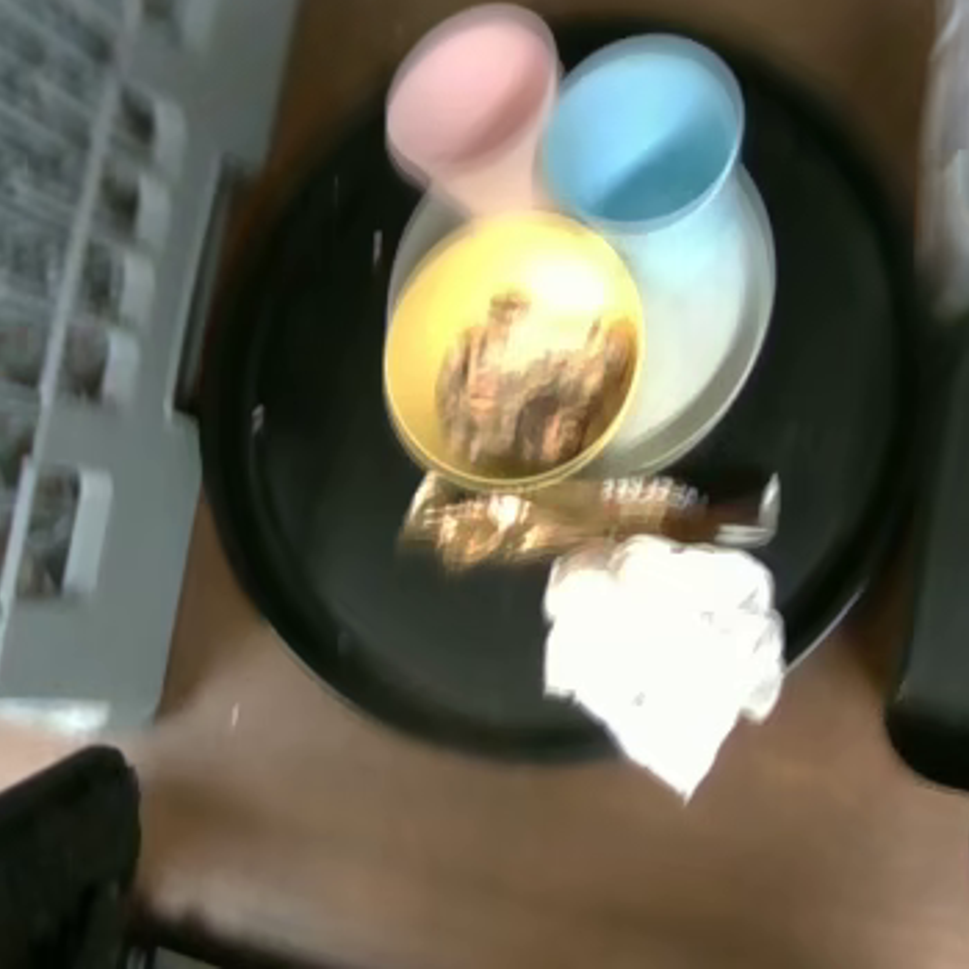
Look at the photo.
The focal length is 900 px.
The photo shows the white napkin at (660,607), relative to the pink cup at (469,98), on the right.
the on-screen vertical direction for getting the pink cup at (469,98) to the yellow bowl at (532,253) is down
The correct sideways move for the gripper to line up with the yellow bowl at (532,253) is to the left.
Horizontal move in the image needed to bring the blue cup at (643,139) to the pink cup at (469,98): left.
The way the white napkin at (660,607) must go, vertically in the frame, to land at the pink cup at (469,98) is up.
